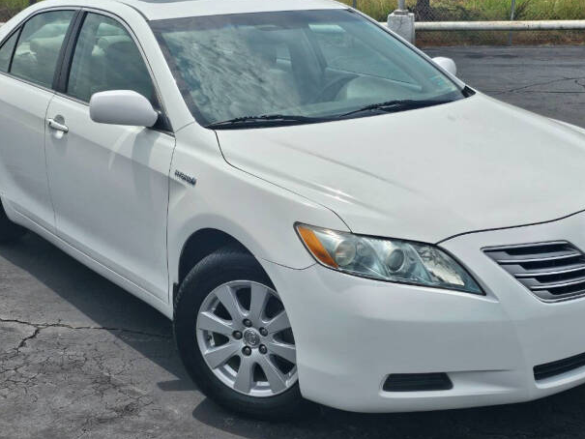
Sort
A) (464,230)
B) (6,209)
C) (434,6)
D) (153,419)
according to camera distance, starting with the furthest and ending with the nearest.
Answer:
(434,6) > (6,209) > (153,419) > (464,230)

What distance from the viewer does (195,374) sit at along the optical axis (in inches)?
161

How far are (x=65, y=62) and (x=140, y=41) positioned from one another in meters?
0.82

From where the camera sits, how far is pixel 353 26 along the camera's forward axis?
5312 millimetres

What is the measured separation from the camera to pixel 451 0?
71.1 feet

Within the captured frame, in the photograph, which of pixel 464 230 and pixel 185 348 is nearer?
pixel 464 230

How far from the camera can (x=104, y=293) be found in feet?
18.2

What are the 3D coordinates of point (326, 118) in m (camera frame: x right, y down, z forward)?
(0.16, -0.47, 4.31)

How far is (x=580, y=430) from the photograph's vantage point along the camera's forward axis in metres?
3.83

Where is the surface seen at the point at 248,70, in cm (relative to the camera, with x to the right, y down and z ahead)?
(-22, -73, 452)

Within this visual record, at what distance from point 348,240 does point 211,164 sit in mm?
849

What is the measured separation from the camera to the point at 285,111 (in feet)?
14.2

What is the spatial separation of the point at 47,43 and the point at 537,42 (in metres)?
14.6

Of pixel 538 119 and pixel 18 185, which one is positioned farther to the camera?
pixel 18 185

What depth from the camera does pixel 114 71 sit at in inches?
190

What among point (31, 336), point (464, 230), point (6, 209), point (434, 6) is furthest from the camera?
point (434, 6)

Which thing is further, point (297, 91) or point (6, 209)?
point (6, 209)

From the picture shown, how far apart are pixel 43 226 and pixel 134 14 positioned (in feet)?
4.79

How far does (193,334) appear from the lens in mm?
4030

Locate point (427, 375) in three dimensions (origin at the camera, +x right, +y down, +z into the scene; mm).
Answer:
(498, 575, 3398)

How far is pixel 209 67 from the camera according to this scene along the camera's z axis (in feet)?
14.7

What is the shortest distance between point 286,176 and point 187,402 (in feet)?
3.94

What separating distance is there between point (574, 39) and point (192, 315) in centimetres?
1604
